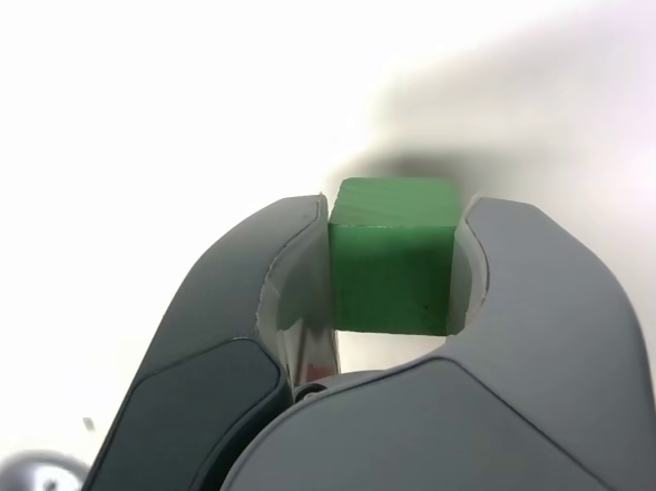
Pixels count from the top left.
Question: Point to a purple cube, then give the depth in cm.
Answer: no purple cube in view

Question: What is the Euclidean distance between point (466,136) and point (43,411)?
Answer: about 35.3 centimeters

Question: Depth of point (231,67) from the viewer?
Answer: about 21.4 centimeters

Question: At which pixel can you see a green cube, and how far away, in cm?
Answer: (394,257), 11.7 centimeters

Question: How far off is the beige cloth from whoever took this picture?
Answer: not in frame

